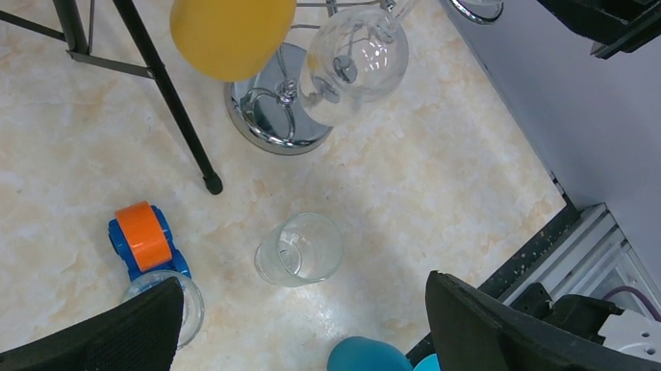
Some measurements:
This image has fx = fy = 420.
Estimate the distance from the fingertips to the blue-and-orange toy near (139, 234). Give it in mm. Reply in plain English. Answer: Measured from the fingertips, the blue-and-orange toy near (139, 234) is 276 millimetres away.
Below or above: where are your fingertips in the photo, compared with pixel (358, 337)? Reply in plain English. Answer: The fingertips appear above pixel (358, 337) in the photo.
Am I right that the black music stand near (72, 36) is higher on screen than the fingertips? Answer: Yes.
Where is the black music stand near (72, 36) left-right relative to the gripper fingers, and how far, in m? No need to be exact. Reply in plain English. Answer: Centering the tool tip on the black music stand near (72, 36) calls for a sideways translation of 0.23 metres left.
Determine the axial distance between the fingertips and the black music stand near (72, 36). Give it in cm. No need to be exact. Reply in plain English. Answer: The axial distance from the jaws to the black music stand near (72, 36) is 33 centimetres.
